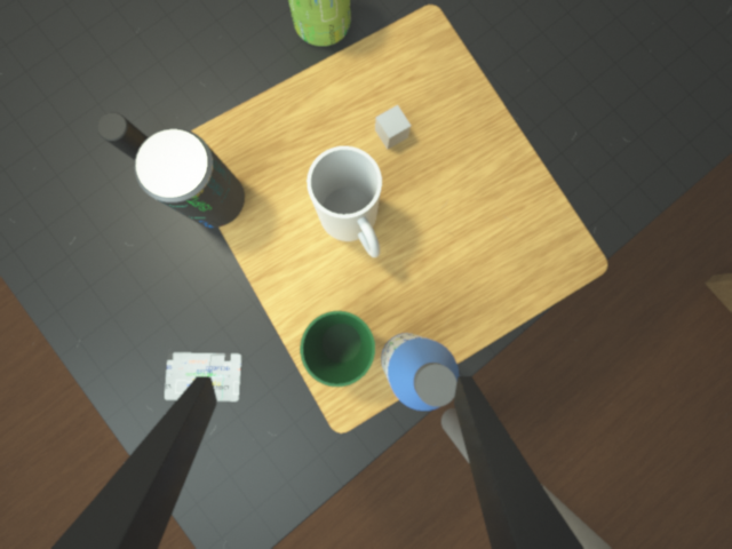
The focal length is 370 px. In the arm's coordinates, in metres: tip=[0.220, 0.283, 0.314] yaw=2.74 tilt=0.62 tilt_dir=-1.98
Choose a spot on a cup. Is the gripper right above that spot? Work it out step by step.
Cup: pixel (337, 349)
Where the gripper would land, going straight down: (352, 340)
Gap right in the image ≈ -0.017 m
Gap up in the image ≈ -0.011 m
Image right, in the arm's axes = (cos(yaw), sin(yaw)) = (cos(2.74), sin(2.74)) = (-0.920, 0.391)
Image up, in the arm's axes = (-sin(yaw), cos(yaw)) = (-0.391, -0.920)
Move = gap right × image right + gap up × image up = -0.017 × (-0.920, 0.391) + (-0.011) × (-0.391, -0.920) = (0.020, 0.003) m
Goal = tip + move = (0.220, 0.283) + (0.020, 0.003) = (0.240, 0.286) m
Distance to move = √(0.020² + 0.003²) = 0.02022 m
Lined up (within 0.02 m)? 0.02022 ≥ 0.02, so no
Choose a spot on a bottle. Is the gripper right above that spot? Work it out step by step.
Bottle: pixel (427, 379)
Where the gripper would land, going straight down: (352, 340)
Gap right in the image ≈ 0.059 m
Gap up in the image ≈ -0.018 m
Image right, in the arm's axes = (cos(yaw), sin(yaw)) = (cos(2.74), sin(2.74)) = (-0.920, 0.391)
Image up, in the arm's axes = (-sin(yaw), cos(yaw)) = (-0.391, -0.920)
Move = gap right × image right + gap up × image up = 0.059 × (-0.920, 0.391) + (-0.018) × (-0.391, -0.920) = (-0.047, 0.040) m
Goal = tip + move = (0.220, 0.283) + (-0.047, 0.040) = (0.173, 0.323) m
Distance to move = √((-0.047)² + 0.040²) = 0.062 m
Lined up (within 0.02 m)? 0.062 ≥ 0.02, so no
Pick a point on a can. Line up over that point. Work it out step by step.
Can: pixel (189, 177)
Where the gripper would land, going straight down: (352, 340)
Gap right in the image ≈ -0.152 m
Gap up in the image ≈ 0.158 m
Image right, in the arm's axes = (cos(yaw), sin(yaw)) = (cos(2.74), sin(2.74)) = (-0.920, 0.391)
Image up, in the arm's axes = (-sin(yaw), cos(yaw)) = (-0.391, -0.920)
Move = gap right × image right + gap up × image up = -0.152 × (-0.920, 0.391) + 0.158 × (-0.391, -0.920) = (0.078, -0.205) m
Goal = tip + move = (0.220, 0.283) + (0.078, -0.205) = (0.298, 0.078) m
Distance to move = √(0.078² + (-0.205)²) = 0.219 m
Lined up before the move (within 0.02 m)? 0.219 ≥ 0.02, so no
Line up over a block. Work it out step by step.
Block: pixel (392, 127)
Where the gripper would land, going straight down: (352, 340)
Gap right in the image ≈ 0.047 m
Gap up in the image ≈ 0.252 m
Image right, in the arm's axes = (cos(yaw), sin(yaw)) = (cos(2.74), sin(2.74)) = (-0.920, 0.391)
Image up, in the arm's axes = (-sin(yaw), cos(yaw)) = (-0.391, -0.920)
Move = gap right × image right + gap up × image up = 0.047 × (-0.920, 0.391) + 0.252 × (-0.391, -0.920) = (-0.142, -0.213) m
Goal = tip + move = (0.220, 0.283) + (-0.142, -0.213) = (0.078, 0.070) m
Distance to move = √((-0.142)² + (-0.213)²) = 0.256 m
Lined up before the move (within 0.02 m)? 0.256 ≥ 0.02, so no
